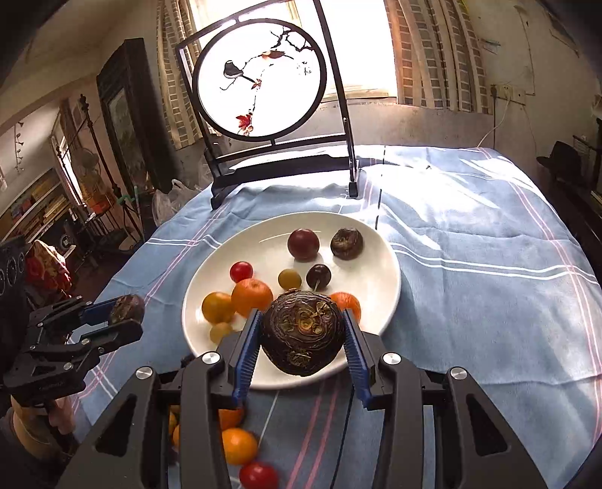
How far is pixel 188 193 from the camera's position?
1213mm

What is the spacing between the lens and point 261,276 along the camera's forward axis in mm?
308

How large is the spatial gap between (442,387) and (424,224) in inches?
12.20

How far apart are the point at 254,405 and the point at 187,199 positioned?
1312 mm

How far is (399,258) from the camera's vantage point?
0.263 meters

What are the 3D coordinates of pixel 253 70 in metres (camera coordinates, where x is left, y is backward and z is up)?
(0.105, -0.366, 0.395)

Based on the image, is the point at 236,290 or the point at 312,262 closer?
the point at 236,290

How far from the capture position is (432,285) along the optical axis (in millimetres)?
234

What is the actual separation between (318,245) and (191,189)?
1.316 m

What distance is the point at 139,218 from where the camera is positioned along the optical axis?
5.123 ft

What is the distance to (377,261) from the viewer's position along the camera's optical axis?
262mm

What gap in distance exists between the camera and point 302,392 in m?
0.185

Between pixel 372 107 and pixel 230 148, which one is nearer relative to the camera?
pixel 372 107

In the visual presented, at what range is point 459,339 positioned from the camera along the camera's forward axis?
0.178m

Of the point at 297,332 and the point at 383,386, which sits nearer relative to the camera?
the point at 383,386

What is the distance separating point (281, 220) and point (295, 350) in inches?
10.65

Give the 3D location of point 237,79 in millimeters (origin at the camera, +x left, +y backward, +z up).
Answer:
(141, -381, 385)
